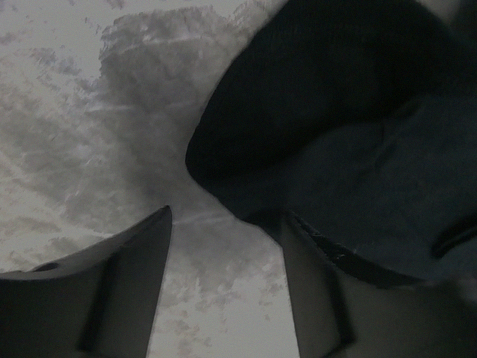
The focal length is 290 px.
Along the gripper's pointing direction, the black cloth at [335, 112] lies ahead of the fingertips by 0.030 m.
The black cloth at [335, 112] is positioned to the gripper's right.
